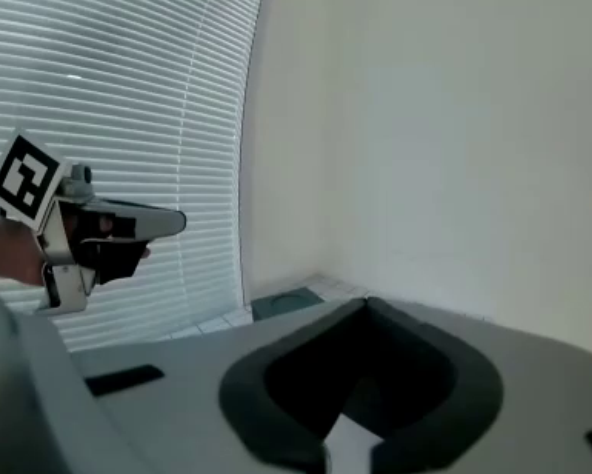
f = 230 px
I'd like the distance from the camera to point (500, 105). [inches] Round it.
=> 13
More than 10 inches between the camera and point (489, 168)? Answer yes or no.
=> yes
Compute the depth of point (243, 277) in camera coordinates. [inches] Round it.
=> 27
